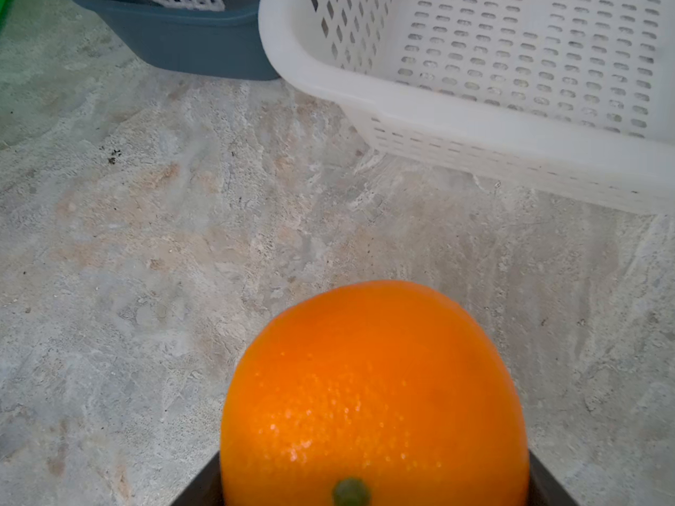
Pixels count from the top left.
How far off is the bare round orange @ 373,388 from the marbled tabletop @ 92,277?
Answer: 25.6 cm
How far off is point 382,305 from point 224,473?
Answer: 4.5 cm
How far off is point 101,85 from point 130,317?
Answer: 17.2 cm
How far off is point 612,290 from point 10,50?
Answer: 47.6 cm
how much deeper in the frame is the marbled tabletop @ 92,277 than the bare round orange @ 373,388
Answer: 19.1 cm
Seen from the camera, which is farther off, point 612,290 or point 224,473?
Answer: point 612,290
